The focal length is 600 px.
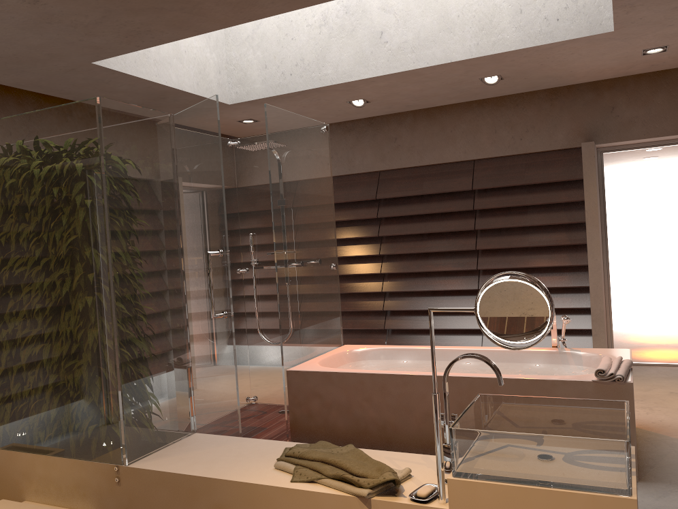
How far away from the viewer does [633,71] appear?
189 inches

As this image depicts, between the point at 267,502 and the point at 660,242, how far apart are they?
15.8 feet

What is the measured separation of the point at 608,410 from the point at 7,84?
4162mm

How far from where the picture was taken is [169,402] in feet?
7.09

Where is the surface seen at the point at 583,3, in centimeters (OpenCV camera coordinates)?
(156, -160, 385)

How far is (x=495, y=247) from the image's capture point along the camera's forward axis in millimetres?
5628

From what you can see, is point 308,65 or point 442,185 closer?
point 308,65

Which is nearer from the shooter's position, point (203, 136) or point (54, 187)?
point (54, 187)

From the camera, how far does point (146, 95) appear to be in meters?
4.60

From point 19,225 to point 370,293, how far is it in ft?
14.6

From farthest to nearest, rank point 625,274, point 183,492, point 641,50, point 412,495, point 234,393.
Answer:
point 625,274
point 641,50
point 234,393
point 183,492
point 412,495

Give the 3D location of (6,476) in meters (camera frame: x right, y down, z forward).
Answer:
(-1.23, 0.82, 2.23)

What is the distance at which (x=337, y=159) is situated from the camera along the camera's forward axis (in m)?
6.38

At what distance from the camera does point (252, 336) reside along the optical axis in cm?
502

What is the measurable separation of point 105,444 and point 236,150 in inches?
132

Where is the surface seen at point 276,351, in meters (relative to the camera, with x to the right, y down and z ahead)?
(-0.51, 0.79, 4.93)

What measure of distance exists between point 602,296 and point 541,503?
13.4ft

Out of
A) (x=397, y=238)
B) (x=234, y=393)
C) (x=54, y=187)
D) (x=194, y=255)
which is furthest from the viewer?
(x=397, y=238)

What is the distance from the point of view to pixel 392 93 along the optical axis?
16.5 ft

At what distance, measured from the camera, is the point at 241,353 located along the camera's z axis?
4.96 meters

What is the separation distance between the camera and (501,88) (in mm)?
5089

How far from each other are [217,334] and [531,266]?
3104mm

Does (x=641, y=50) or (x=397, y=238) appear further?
(x=397, y=238)
